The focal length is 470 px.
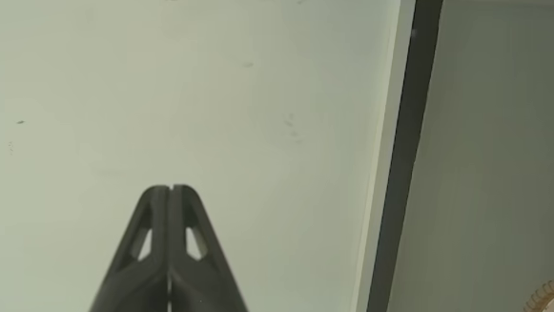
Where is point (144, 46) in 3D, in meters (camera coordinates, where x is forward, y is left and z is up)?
(0.598, 0.175, 0.146)

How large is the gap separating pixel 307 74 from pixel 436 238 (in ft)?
1.05

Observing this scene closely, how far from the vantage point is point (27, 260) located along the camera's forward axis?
64.9 centimetres

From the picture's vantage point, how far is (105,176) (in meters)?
0.64

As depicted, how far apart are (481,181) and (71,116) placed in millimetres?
558

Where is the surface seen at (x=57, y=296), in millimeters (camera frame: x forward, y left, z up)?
(686, 355, -229)

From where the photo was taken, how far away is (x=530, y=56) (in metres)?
0.59

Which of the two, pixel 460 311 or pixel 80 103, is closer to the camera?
pixel 80 103

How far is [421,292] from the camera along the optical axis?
0.78m

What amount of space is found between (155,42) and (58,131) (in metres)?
0.18

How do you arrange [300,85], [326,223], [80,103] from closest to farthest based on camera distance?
[80,103]
[300,85]
[326,223]

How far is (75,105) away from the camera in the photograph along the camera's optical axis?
59.4 centimetres

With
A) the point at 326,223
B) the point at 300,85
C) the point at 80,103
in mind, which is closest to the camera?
the point at 80,103

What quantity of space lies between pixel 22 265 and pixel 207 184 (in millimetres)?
317

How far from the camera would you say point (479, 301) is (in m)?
0.67

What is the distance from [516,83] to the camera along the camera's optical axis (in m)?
0.61

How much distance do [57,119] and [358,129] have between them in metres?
0.45

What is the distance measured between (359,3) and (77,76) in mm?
393

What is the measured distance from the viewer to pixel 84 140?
0.61 metres

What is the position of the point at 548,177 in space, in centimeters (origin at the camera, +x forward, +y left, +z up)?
(57.4, -30.2, -2.6)

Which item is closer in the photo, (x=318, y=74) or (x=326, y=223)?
(x=318, y=74)

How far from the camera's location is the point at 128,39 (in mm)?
589

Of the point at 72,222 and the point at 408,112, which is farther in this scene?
the point at 408,112
